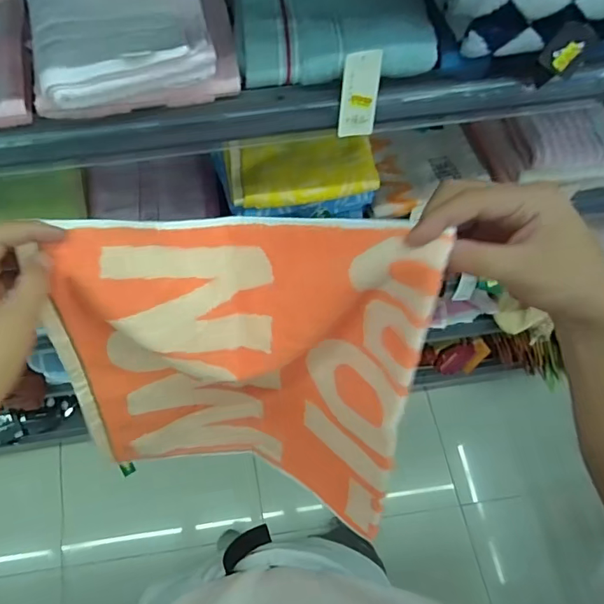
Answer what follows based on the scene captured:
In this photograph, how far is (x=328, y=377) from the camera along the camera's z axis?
45.2 cm

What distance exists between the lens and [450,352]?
1484 millimetres

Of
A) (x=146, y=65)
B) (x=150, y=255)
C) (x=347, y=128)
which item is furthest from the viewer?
(x=347, y=128)

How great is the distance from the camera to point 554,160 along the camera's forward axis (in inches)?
29.13

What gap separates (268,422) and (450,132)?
1.776 feet

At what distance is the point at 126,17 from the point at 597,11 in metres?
0.417

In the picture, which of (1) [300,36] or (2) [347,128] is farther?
(2) [347,128]

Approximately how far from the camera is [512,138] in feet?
2.510

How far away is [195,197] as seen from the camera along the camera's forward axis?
2.287 ft

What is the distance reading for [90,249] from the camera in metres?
0.326

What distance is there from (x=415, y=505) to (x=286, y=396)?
4.388ft

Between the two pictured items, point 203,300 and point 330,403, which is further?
point 330,403

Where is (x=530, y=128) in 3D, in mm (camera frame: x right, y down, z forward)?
(306, -235, 741)

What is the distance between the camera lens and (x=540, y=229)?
0.311m

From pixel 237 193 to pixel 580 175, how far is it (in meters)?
0.500

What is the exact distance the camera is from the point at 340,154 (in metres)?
0.639

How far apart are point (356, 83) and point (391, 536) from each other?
1597mm

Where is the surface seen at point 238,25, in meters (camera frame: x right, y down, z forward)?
(-0.068, -0.267, 0.483)

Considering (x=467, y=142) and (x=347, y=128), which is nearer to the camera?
(x=347, y=128)

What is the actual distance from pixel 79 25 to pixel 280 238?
281mm

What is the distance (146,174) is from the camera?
2.354 ft

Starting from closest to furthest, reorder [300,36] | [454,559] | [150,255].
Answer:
[150,255] < [300,36] < [454,559]

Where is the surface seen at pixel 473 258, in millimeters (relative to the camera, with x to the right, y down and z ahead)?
(99, -24, 309)
